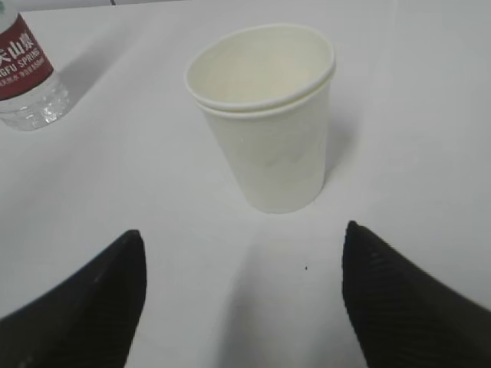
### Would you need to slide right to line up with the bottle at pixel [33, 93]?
no

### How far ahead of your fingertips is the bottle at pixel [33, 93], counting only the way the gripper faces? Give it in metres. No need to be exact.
0.24

